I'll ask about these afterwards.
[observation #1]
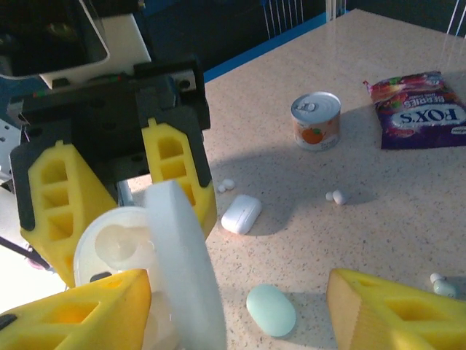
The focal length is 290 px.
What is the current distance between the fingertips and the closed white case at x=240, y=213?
30.1 centimeters

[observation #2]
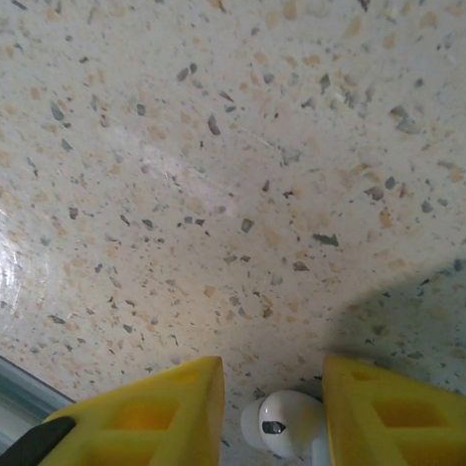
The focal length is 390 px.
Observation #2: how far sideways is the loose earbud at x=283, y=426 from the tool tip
right by 0.3 centimeters

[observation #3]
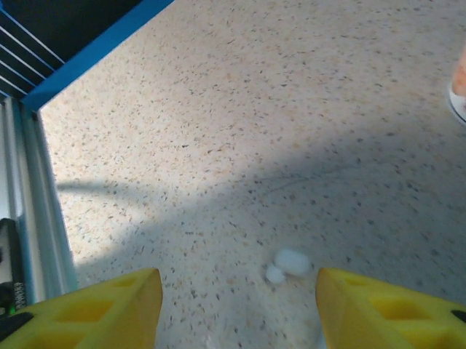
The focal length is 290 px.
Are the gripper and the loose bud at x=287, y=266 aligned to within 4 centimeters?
no

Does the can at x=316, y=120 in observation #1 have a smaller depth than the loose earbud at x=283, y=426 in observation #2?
no

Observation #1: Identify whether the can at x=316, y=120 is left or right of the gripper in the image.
right

